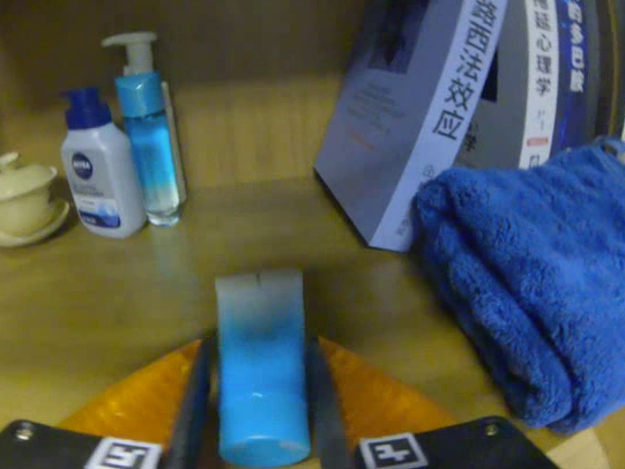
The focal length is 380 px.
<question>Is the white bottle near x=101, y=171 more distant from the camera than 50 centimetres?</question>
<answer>No.</answer>
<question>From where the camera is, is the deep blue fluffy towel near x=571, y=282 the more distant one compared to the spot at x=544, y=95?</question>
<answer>No.</answer>
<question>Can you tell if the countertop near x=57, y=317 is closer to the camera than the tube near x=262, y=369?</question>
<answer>No.</answer>
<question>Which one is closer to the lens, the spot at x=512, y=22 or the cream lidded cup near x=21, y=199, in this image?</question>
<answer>spot at x=512, y=22</answer>
